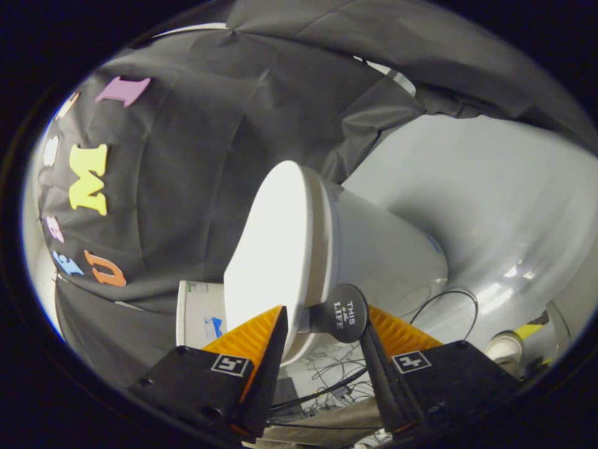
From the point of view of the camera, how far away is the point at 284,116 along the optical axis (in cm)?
69.7

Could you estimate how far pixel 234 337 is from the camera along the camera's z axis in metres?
0.094

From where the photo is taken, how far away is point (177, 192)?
31.74 inches

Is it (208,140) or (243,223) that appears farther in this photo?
(243,223)

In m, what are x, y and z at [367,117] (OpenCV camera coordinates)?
(0.240, -0.457, 0.609)

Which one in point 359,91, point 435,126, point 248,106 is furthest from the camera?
point 248,106

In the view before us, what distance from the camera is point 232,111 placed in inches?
26.19

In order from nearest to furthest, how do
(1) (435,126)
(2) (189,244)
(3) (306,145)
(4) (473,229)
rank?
(4) (473,229)
(1) (435,126)
(3) (306,145)
(2) (189,244)

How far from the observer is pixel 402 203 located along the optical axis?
0.468 metres

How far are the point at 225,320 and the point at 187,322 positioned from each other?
4.48 inches

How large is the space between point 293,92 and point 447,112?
53.7cm

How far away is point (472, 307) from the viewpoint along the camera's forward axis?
21.0 centimetres

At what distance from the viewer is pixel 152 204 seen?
2.579 ft

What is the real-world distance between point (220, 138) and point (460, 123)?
85.6cm

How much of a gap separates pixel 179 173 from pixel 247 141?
0.345 metres

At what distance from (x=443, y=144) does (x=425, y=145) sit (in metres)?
0.064

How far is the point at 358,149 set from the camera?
0.729m

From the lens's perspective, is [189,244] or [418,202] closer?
[418,202]

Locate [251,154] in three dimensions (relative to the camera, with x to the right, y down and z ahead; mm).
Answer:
(-215, -351, 826)

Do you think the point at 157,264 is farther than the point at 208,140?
Yes

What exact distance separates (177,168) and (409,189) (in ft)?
2.940

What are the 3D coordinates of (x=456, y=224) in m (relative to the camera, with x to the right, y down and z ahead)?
(0.317, -0.002, 0.314)

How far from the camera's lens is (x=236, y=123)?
70.9 cm
